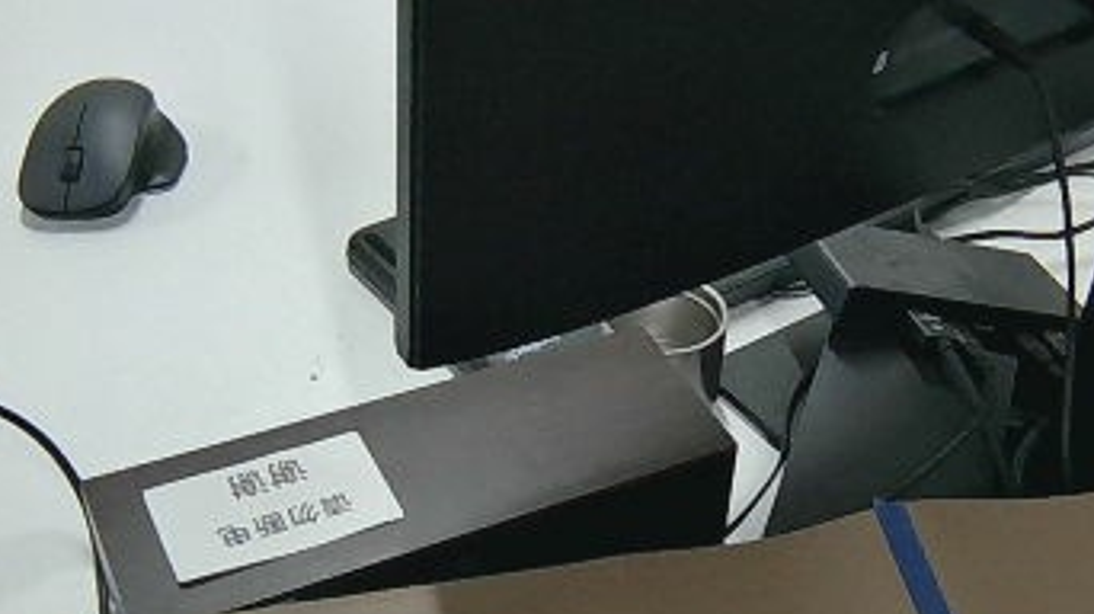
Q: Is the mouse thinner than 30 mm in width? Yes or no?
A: No
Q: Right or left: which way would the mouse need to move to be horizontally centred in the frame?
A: Right
